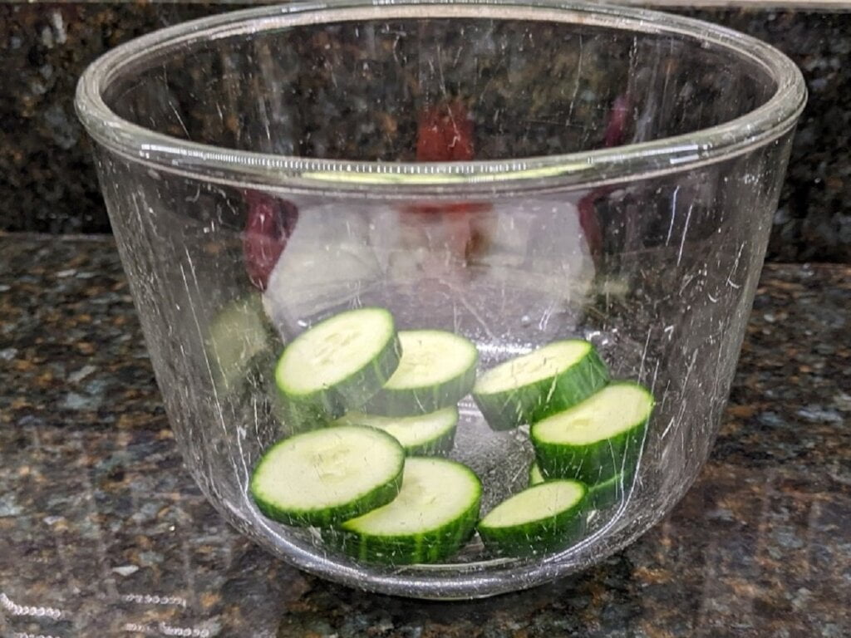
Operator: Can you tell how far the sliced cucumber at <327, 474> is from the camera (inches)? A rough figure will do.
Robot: around 18 in
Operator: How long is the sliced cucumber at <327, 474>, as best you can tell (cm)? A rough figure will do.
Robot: around 4 cm
